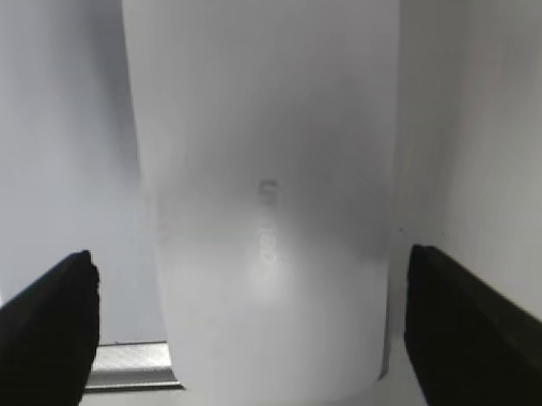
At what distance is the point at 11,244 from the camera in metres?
0.18

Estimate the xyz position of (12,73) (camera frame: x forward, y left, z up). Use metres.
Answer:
(0.154, 0.078, 0.039)

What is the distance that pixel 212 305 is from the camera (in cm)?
15.4

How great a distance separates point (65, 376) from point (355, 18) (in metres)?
0.10

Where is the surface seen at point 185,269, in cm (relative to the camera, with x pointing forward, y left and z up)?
(15.0, 2.4, -1.9)

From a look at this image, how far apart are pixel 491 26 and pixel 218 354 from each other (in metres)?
0.13

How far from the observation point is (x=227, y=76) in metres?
0.13

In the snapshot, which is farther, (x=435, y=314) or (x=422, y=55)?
(x=422, y=55)

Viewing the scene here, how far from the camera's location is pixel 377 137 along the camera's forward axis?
135 millimetres

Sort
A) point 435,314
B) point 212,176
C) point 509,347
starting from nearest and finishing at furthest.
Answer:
1. point 509,347
2. point 435,314
3. point 212,176

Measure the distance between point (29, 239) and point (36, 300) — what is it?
0.09m

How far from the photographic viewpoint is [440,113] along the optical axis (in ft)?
0.55

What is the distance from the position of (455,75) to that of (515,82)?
1.9 cm

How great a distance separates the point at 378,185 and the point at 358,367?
0.193 ft

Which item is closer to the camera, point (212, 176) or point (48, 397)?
point (48, 397)

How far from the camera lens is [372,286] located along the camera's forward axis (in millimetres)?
151

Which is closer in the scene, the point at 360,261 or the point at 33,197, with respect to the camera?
the point at 360,261

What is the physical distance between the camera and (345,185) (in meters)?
0.14

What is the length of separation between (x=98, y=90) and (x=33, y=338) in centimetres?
9.0

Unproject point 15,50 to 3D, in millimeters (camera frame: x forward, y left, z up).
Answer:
(152, 76, 45)

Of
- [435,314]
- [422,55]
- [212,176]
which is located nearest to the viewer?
[435,314]

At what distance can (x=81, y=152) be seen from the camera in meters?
0.17

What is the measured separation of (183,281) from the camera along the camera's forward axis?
0.15 meters
